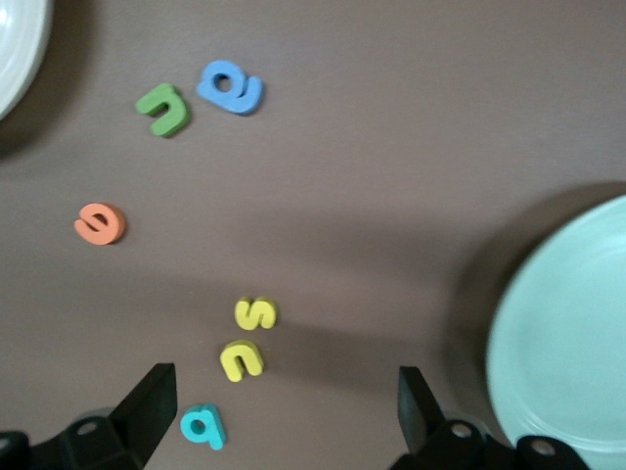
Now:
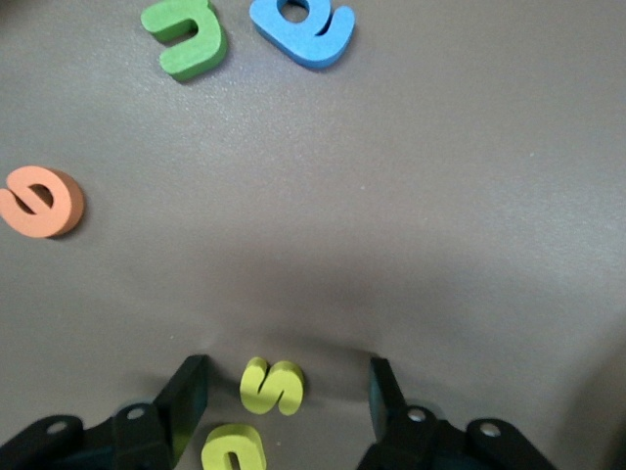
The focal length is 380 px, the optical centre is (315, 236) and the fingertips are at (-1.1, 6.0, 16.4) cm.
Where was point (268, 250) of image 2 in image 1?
[239, 227]
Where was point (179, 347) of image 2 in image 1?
[196, 298]
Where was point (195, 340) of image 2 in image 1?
[205, 292]
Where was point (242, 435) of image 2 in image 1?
[242, 344]
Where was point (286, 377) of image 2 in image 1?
[263, 305]
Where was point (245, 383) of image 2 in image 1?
[238, 312]
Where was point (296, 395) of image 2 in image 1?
[271, 315]
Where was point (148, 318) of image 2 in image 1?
[174, 283]
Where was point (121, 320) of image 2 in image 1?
[158, 287]
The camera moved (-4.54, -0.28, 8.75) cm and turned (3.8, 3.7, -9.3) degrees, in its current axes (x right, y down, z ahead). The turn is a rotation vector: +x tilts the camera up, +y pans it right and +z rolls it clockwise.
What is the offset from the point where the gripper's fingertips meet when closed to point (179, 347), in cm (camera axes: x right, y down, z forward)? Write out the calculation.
Same point in image 1: (196, 298)
Lens distortion: small
With the camera's turn undone = (196, 298) rotated by (-3.8, -3.7, 9.3) degrees = (156, 303)
Shift in y = 303 − 347 = -44 px
Pixels from centre = 303 − 236 = 67 px
Depth = (focal length × move down − pixels from centre × move ahead) ÷ shift = (380 × (-0.28) − 67 × 8.75) ÷ (-44) = (-106.4 − 586.25) ÷ (-44) = -692.65 ÷ (-44) = 15.7 cm
Right of the camera = (x − centre x) × depth ÷ focal length = (179 − 315) × 15.7 ÷ 380 = -5.6 cm
Down from the camera = (y − centre y) × depth ÷ focal length = (347 − 236) × 15.7 ÷ 380 = 4.6 cm
Offset = (right, down, depth) − fingertips = (-5.6, 4.6, 15.7) − (-1.1, 6.0, 16.4) = (-4.5, -1.4, -0.7) cm
Is that point where the fingertips would close? maybe
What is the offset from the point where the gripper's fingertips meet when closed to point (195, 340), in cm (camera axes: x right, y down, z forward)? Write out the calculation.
Same point in image 1: (205, 292)
Lens distortion: small
With the camera's turn undone = (205, 292) rotated by (-3.8, -3.7, 9.3) degrees = (167, 298)
Shift in y = 298 − 340 = -42 px
Pixels from centre = 298 − 236 = 62 px
Depth = (focal length × move down − pixels from centre × move ahead) ÷ shift = (380 × (-0.28) − 62 × 8.75) ÷ (-42) = (-106.4 − 542.5) ÷ (-42) = -648.9 ÷ (-42) = 15.4 cm
Right of the camera = (x − centre x) × depth ÷ focal length = (195 − 315) × 15.4 ÷ 380 = -4.9 cm
Down from the camera = (y − centre y) × depth ÷ focal length = (340 − 236) × 15.4 ÷ 380 = 4.2 cm
Offset = (right, down, depth) − fingertips = (-4.9, 4.2, 15.4) − (-1.1, 6.0, 16.4) = (-3.8, -1.8, -1.0) cm
Is that point where the fingertips would close? no
